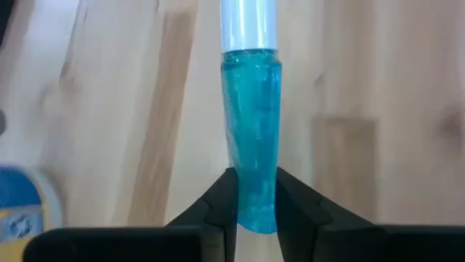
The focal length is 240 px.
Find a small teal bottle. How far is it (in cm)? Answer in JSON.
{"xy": [251, 65], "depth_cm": 8.1}
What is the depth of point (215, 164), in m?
0.158
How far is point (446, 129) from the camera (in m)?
0.126
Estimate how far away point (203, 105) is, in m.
0.169
